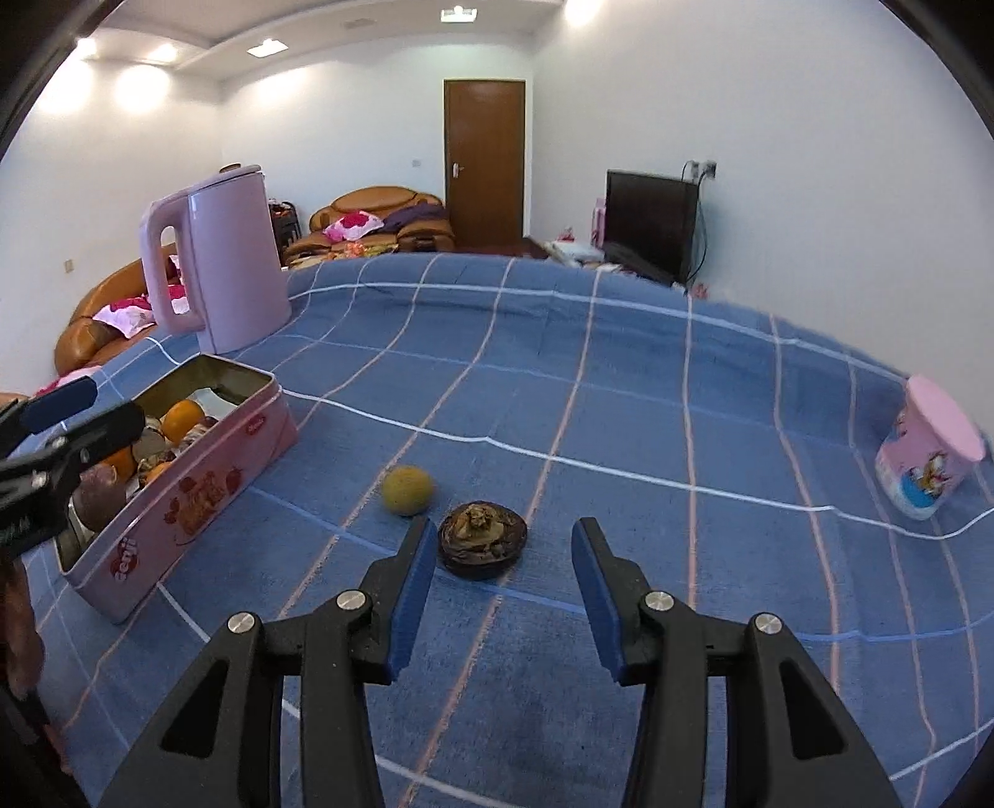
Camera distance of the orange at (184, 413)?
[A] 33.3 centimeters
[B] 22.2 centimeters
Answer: B
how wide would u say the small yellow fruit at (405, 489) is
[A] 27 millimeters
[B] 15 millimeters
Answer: A
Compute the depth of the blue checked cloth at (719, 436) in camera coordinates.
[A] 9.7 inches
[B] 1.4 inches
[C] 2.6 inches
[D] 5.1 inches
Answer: A
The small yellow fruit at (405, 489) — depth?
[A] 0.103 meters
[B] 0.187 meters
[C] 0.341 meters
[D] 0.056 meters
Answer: B
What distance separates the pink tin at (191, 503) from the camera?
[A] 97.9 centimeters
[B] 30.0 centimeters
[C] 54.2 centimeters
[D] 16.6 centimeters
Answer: D
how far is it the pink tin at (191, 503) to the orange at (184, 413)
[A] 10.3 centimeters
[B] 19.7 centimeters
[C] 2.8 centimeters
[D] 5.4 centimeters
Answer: A
